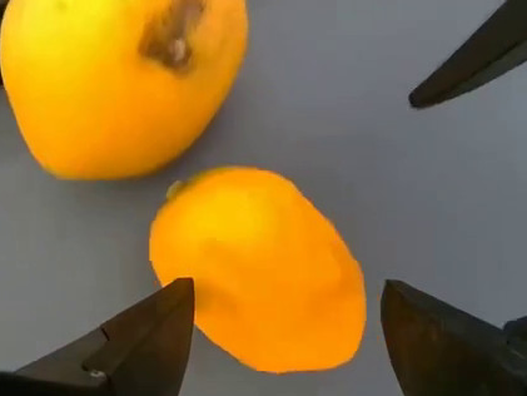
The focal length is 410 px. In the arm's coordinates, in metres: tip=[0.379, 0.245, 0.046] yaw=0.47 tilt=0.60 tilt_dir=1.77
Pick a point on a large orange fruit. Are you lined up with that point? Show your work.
Large orange fruit: pixel (243, 237)
Where the gripper would land, going straight down: (276, 300)
Offset right in the picture ≈ -0.010 m
Offset up in the picture ≈ 0.016 m
Picture right, in the arm's axes = (cos(yaw), sin(yaw)) = (cos(0.47), sin(0.47)) = (0.892, 0.453)
Picture up, in the arm's axes = (-sin(yaw), cos(yaw)) = (-0.453, 0.892)
Move = offset right × picture right + offset up × picture up = -0.010 × (0.892, 0.453) + 0.016 × (-0.453, 0.892) = (-0.016, 0.010) m
Target = tip + move = (0.379, 0.245) + (-0.016, 0.010) = (0.363, 0.255) m
Length of the move = √((-0.016)² + 0.010²) = 0.019 m
Lined up (within 0.02 m)? 0.019 < 0.02, so yes
